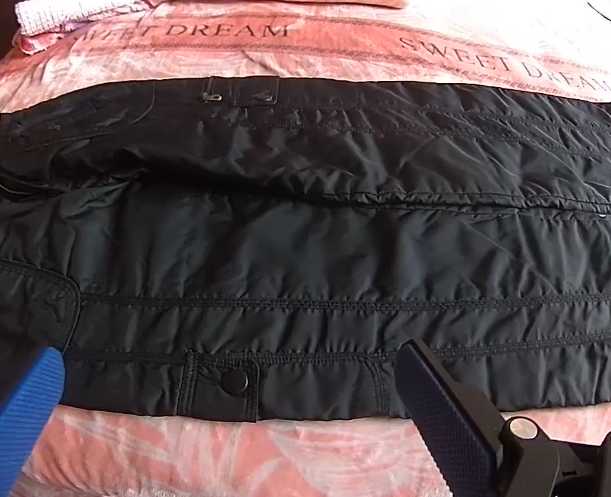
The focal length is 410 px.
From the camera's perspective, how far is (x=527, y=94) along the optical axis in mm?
475

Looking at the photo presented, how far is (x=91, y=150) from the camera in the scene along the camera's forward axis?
14.15 inches

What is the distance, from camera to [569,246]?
13.78 inches

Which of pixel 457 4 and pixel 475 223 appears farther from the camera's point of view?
pixel 457 4

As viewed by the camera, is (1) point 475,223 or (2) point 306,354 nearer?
(2) point 306,354

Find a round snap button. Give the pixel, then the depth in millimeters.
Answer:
(232,380), 280 millimeters

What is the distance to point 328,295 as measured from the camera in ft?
1.06

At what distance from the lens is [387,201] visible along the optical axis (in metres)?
0.36

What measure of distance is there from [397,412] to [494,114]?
358 mm

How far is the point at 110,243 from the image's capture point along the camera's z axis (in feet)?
1.10

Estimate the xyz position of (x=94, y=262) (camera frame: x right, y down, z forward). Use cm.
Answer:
(-18.2, 1.4, 32.3)

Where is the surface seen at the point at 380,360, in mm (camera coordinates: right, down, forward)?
(57, 82, 295)

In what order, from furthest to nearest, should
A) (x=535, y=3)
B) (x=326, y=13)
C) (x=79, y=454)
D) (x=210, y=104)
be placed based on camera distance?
(x=535, y=3), (x=326, y=13), (x=210, y=104), (x=79, y=454)

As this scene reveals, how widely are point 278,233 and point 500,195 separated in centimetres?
22.1

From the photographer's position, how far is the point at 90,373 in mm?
274

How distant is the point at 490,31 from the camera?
61.0cm

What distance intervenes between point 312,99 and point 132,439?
0.39 m

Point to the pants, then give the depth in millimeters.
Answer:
(298, 280), 327 millimeters

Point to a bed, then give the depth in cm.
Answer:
[230, 466], 25.5 cm

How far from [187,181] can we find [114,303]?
0.428 ft
